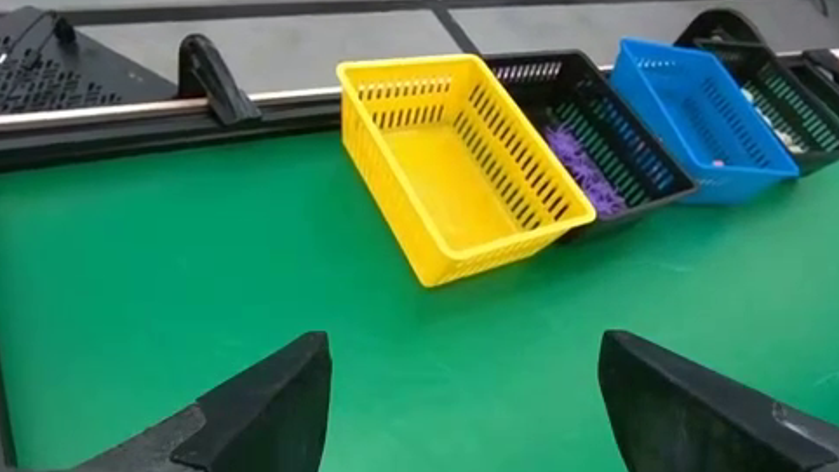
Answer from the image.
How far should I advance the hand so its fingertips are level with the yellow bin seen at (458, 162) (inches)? 11.8 in
